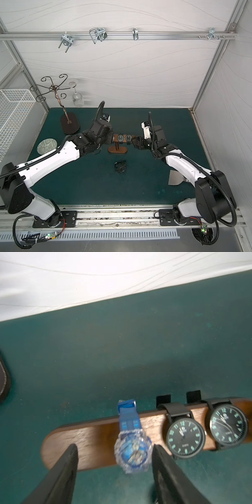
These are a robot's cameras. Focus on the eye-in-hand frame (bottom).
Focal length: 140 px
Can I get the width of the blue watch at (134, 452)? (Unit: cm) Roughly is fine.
3 cm
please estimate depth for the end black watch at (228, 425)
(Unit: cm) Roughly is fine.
14 cm
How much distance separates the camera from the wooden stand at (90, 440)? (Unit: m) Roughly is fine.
0.15 m
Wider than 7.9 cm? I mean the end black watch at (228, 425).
no
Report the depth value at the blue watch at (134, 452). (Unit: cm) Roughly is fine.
14 cm
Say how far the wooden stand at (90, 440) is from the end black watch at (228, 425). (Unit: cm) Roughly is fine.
14 cm
